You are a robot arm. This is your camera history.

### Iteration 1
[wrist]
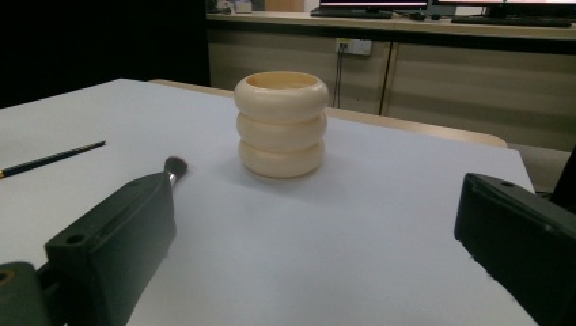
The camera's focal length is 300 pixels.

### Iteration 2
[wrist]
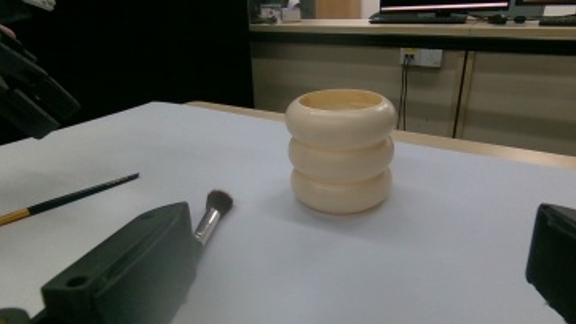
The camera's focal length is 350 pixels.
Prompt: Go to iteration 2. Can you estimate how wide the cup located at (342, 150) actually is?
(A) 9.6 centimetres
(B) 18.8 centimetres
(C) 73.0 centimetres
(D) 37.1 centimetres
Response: A

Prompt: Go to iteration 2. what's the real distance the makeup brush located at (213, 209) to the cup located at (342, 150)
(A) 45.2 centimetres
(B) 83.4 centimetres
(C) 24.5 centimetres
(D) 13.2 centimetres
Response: D

